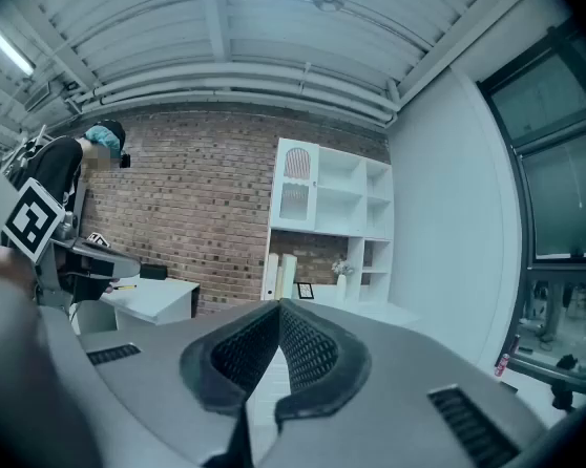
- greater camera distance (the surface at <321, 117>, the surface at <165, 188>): The surface at <321, 117>.
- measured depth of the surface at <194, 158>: 1.17 m.
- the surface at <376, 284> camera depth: 1.28 m.
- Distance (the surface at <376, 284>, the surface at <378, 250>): 0.30 m.
